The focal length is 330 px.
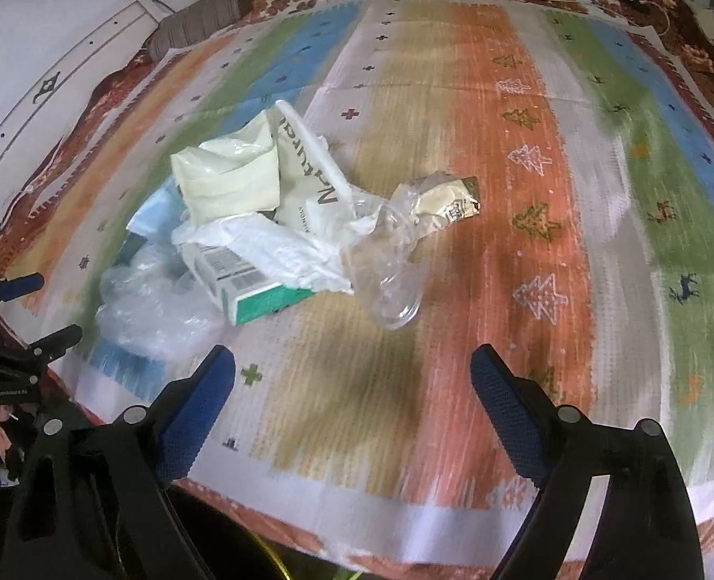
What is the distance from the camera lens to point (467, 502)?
0.160 metres

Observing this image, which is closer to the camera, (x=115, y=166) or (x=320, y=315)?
(x=320, y=315)

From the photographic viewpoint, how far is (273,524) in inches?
7.16

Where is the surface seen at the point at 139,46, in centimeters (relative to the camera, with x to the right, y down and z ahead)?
(-88.2, -95.8, 81.9)

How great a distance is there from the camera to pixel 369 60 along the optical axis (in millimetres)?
387

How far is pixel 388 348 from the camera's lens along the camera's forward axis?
8.35 inches

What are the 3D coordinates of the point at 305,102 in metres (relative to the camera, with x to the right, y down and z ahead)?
(-0.066, -0.237, 0.365)

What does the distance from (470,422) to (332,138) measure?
29.4 cm

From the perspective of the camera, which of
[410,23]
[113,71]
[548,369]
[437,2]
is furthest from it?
[113,71]

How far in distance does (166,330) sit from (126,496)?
177 mm

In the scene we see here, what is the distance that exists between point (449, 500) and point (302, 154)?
0.255 metres

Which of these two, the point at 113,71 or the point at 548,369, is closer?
the point at 548,369

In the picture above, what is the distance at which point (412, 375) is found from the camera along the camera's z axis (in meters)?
0.200

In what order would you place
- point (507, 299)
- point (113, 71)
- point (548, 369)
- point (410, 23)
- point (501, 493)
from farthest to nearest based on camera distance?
1. point (113, 71)
2. point (410, 23)
3. point (507, 299)
4. point (548, 369)
5. point (501, 493)

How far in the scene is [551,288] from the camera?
0.681 ft

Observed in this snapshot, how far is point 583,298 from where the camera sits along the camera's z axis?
0.648 ft

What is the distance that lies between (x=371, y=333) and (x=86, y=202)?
546mm

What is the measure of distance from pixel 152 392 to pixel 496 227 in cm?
31.5

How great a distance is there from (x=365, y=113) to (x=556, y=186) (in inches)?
8.60

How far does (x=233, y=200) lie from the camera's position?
0.678 ft

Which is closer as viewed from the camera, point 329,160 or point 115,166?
point 329,160

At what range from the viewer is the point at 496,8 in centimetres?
43.1

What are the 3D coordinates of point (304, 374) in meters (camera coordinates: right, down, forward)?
(-0.035, 0.057, 0.215)
